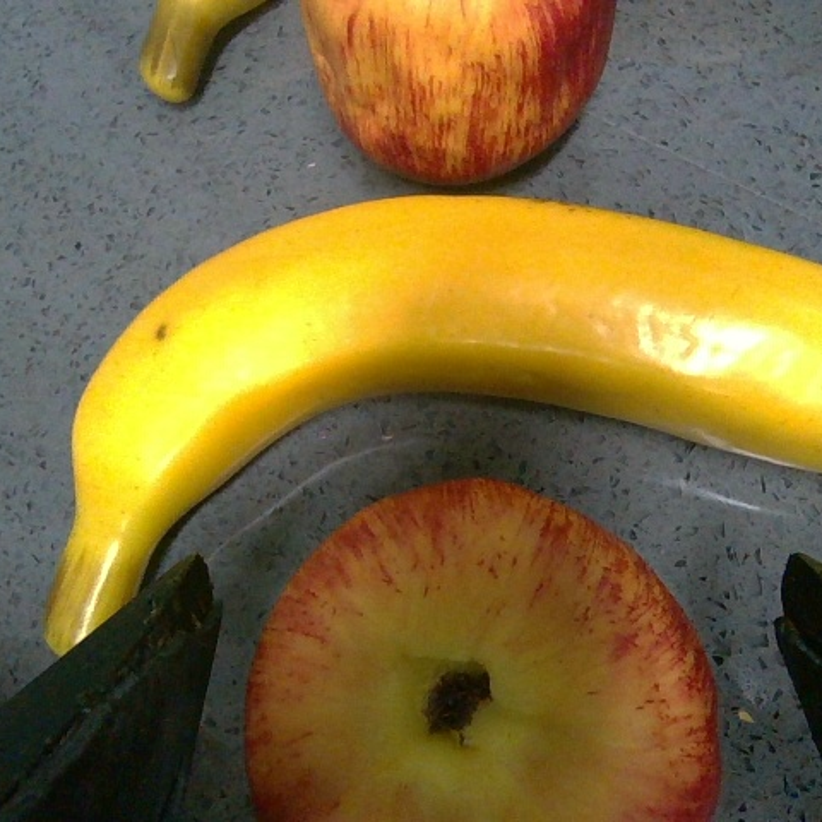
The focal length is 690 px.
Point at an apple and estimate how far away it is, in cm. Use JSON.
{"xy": [475, 658], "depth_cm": 8.8}
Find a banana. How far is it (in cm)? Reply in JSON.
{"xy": [694, 334], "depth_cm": 12.0}
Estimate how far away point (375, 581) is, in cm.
9.2
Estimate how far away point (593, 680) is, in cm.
8.6
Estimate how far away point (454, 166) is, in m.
0.153
